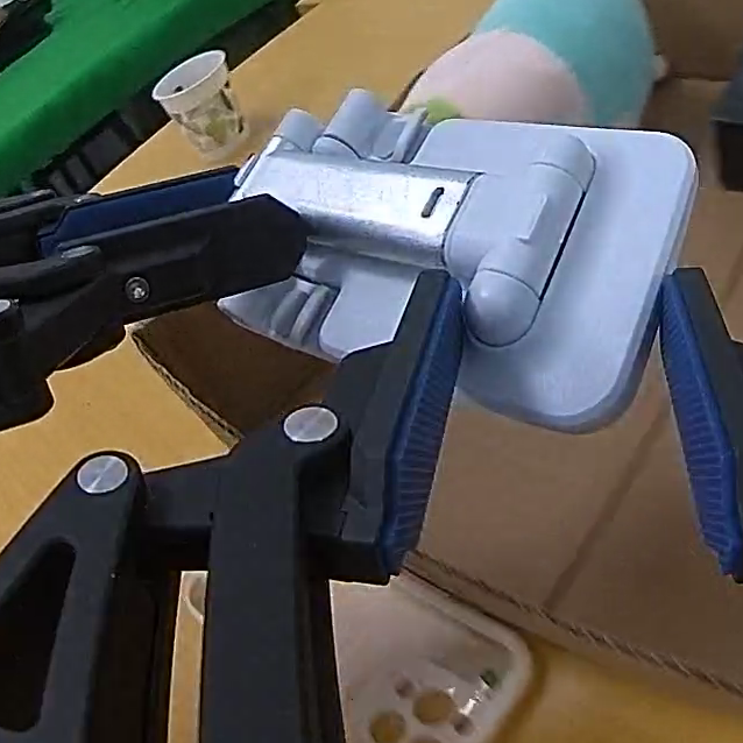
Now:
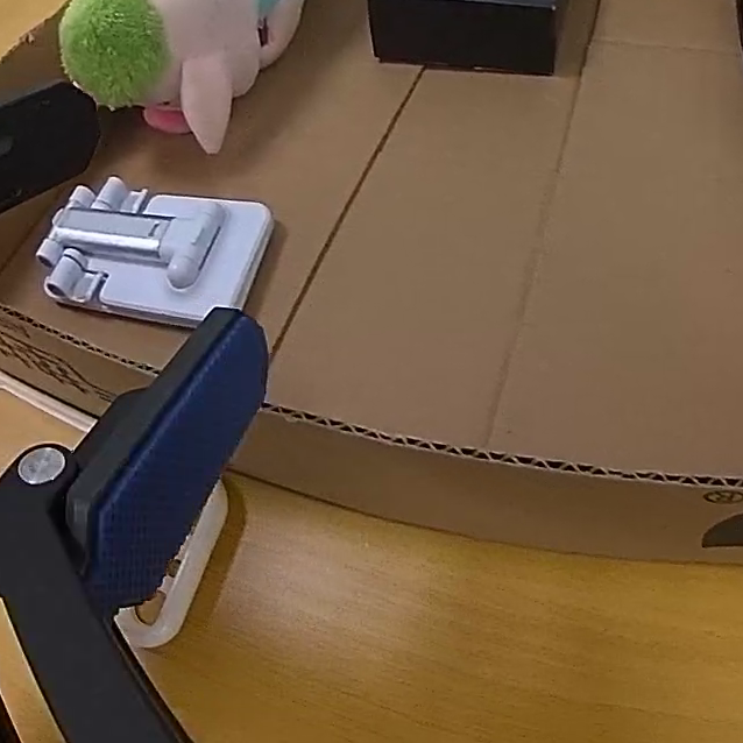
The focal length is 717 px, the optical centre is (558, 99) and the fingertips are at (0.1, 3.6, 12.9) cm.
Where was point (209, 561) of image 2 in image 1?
[503, 721]
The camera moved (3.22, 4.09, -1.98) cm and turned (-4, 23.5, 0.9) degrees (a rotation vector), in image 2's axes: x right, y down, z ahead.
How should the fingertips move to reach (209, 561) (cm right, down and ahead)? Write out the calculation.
Same point in image 1: (503, 721)
Lens distortion: too large to triangulate
Estimated depth ≈ 18.3 cm
Right of the camera ≈ -11.7 cm
Down from the camera ≈ 15.6 cm
Offset = (right, down, depth) - fingertips = (-11.7, 15.6, 18.3) - (0.1, 3.6, 12.9) = (-11.8, 12.0, 5.4) cm
Between the fingers? no
